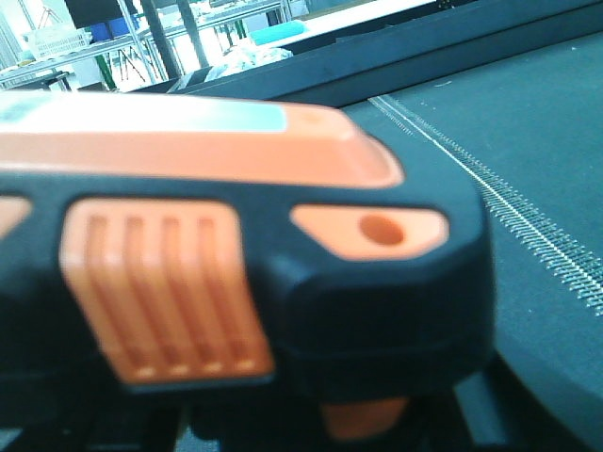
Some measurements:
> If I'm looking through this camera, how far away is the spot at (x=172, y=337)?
61 millimetres
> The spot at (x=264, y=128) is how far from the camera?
75 millimetres
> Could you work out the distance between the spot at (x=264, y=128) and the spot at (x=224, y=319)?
32 millimetres
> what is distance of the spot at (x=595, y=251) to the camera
288 millimetres
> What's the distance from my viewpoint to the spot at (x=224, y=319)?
59 millimetres
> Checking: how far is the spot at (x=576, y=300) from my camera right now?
260 millimetres
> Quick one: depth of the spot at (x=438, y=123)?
539 millimetres
